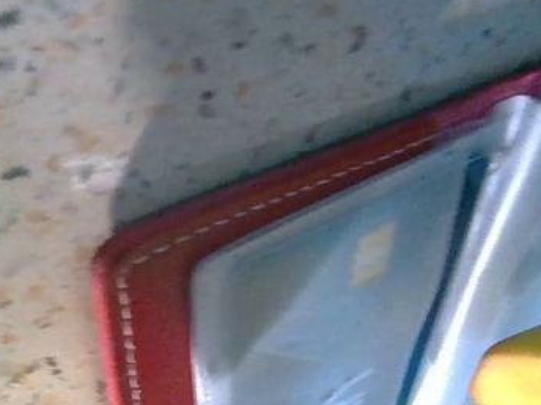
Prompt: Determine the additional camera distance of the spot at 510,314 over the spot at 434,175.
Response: Approximately 4.6 centimetres

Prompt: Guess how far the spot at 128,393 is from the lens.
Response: Approximately 8.6 centimetres

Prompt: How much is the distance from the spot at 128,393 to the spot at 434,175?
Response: Approximately 6.1 centimetres

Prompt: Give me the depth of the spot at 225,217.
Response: Approximately 8.1 centimetres

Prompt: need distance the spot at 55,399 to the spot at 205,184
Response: Approximately 3.8 centimetres

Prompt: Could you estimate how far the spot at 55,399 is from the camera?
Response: Approximately 8.3 centimetres

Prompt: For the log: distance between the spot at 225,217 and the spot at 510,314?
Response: Approximately 9.9 centimetres

